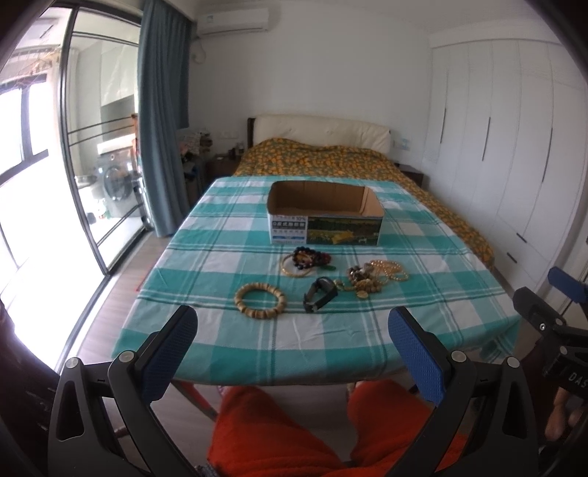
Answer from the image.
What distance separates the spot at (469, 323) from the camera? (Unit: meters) Estimated at 0.33 m.
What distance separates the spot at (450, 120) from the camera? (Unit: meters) Estimated at 1.96 m.
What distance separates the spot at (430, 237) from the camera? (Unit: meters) Estimated at 0.61 m.
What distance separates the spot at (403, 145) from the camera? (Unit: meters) Estimated at 2.62 m.
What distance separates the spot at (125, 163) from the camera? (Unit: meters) Estimated at 1.89 m.
